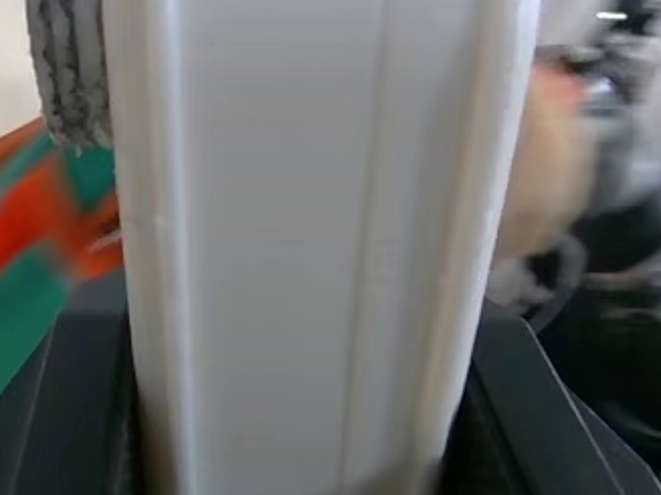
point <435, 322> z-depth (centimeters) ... 6.4
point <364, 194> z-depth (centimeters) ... 6.2
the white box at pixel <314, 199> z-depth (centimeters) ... 6.1
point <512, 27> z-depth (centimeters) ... 6.1
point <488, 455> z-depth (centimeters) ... 6.5
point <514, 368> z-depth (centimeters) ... 7.2
